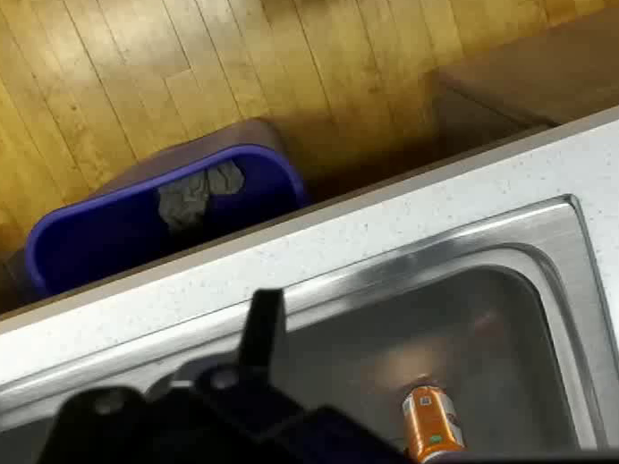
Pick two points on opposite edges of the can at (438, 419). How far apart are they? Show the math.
True size ~ 5.3 cm
Edges: (406, 426), (457, 416)
Size in pixels = sqrt((457 - 406)**2 + (426 - 416)**2) = 52 px
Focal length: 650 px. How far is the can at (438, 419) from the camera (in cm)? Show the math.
Distance = focal length * true size / size in pixels = 650 * 5.3 / 52 = 66.2 cm
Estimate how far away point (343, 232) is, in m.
0.509
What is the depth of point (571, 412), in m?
0.577
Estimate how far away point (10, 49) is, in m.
1.280
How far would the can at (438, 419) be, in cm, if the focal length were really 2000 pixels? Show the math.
Distance = focal length * true size / size in pixels = 2000 * 5.3 / 52 = 203.8 cm
